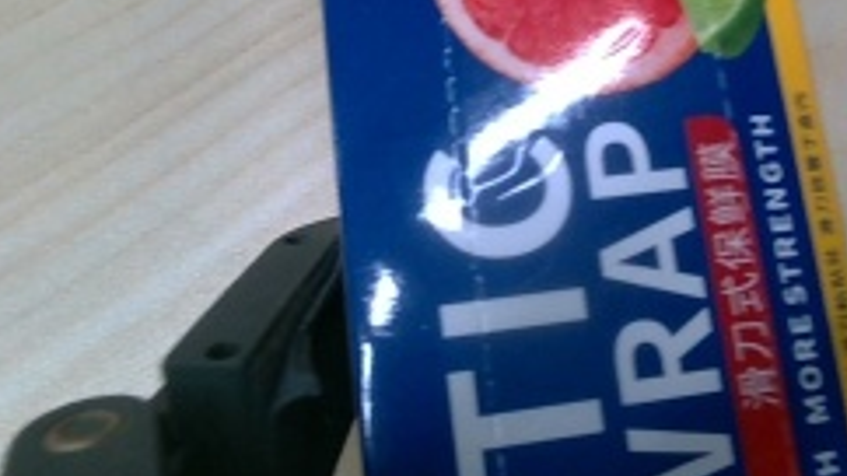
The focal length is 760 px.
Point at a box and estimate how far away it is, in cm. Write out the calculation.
Location: (617, 148)
Edge pixels: (345, 242), (829, 193)
Span in pixels = √((829 - 345)² + (242 - 193)²) = 486 px
True span ≈ 4.9 cm
Distance from the camera = focal length · true span / span in pixels = 760 · 4.9 / 486 = 7.7 cm
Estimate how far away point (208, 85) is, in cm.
12.4
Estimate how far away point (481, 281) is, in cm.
7.3
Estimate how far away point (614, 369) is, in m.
0.073
